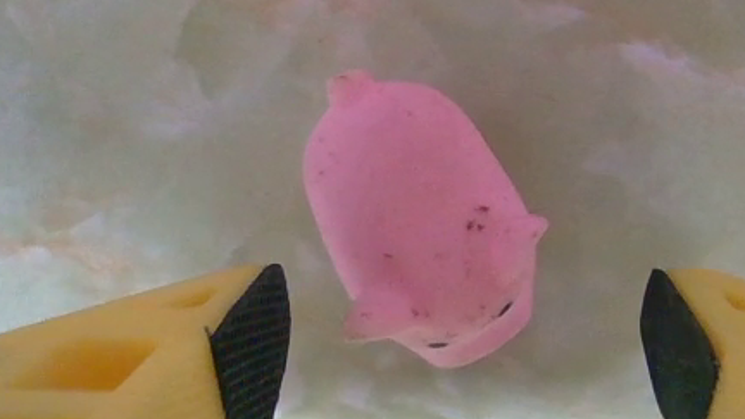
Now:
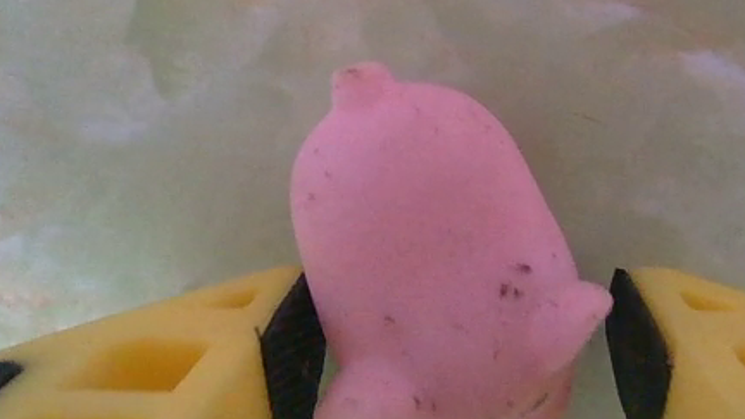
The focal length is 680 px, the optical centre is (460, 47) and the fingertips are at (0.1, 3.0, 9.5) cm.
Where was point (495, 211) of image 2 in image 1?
[460, 169]
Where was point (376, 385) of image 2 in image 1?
[383, 302]
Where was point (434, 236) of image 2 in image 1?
[415, 192]
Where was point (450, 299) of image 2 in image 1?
[431, 236]
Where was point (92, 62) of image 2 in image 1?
[149, 74]
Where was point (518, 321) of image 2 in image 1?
[482, 246]
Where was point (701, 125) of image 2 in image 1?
[636, 99]
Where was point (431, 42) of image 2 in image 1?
[421, 44]
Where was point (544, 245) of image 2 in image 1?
[497, 191]
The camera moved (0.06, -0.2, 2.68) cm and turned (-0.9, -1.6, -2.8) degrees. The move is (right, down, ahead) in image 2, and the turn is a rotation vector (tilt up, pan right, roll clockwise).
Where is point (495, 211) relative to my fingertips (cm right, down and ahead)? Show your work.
In image 1: (460, 169)
Lens distortion: small
Corrected for the turn = (460, 169) rotated by (0.9, 1.6, 2.8) degrees = (473, 158)
Shift in y = 158 - 211 = -53 px
Pixels from centre = 158 - 47 = 111 px
Depth = (focal length · move down - pixels from centre · move ahead) / shift = (680 · (-0.2) - 111 · 2.68) / (-53) = (-136 - 297.48) / (-53) = -433.48 / (-53) = 8.2 cm
Right of the camera = (x - centre x) · depth / focal length = (495 - 460) · 8.2 / 680 = 0.4 cm
Down from the camera = (y - centre y) · depth / focal length = (211 - 47) · 8.2 / 680 = 2.0 cm
Offset = (right, down, depth) - fingertips = (0.4, 2.0, 8.2) - (0.1, 3.0, 9.5) = (0.3, -1.0, -1.3) cm
Between the fingers? maybe
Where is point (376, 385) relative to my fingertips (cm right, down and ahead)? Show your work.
In image 1: (383, 302)
Lens distortion: small
Corrected for the turn = (383, 302) rotated by (0.9, 1.6, 2.8) degrees = (391, 286)
Shift in y = 286 - 385 = -99 px
Pixels from centre = 286 - 47 = 239 px
Depth = (focal length · move down - pixels from centre · move ahead) / shift = (680 · (-0.2) - 239 · 2.68) / (-99) = (-136 - 640.52) / (-99) = -776.52 / (-99) = 7.8 cm
Right of the camera = (x - centre x) · depth / focal length = (376 - 460) · 7.8 / 680 = -1.0 cm
Down from the camera = (y - centre y) · depth / focal length = (385 - 47) · 7.8 / 680 = 3.9 cm
Offset = (right, down, depth) - fingertips = (-1.0, 3.9, 7.8) - (0.1, 3.0, 9.5) = (-1.1, 0.9, -1.7) cm
Between the fingers? yes
